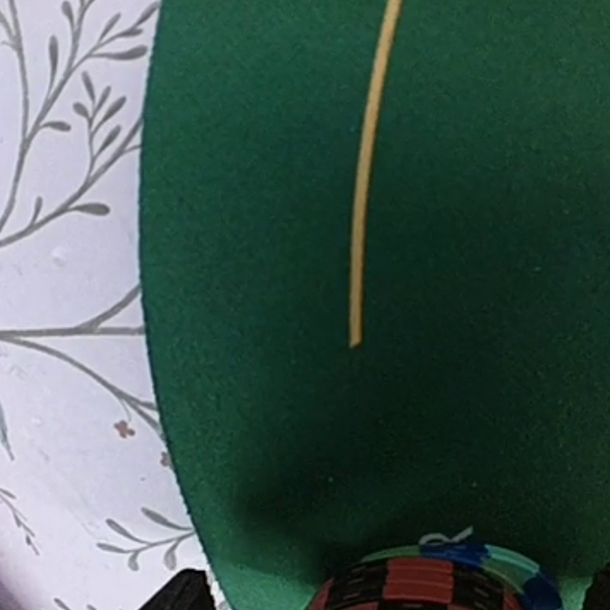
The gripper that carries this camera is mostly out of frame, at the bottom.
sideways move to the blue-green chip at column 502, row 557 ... 1.8 cm to the right
